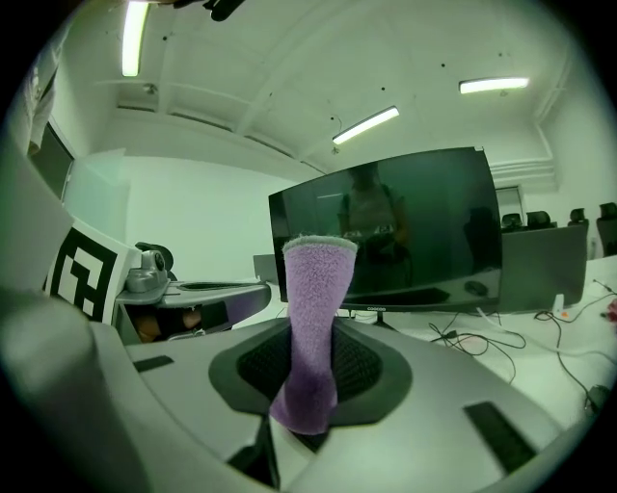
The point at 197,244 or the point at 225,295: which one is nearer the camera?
It's the point at 225,295.
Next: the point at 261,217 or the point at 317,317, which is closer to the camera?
I'd say the point at 317,317.
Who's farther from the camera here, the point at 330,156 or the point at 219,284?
The point at 330,156, by depth.
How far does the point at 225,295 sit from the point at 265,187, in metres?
About 2.88m apart.
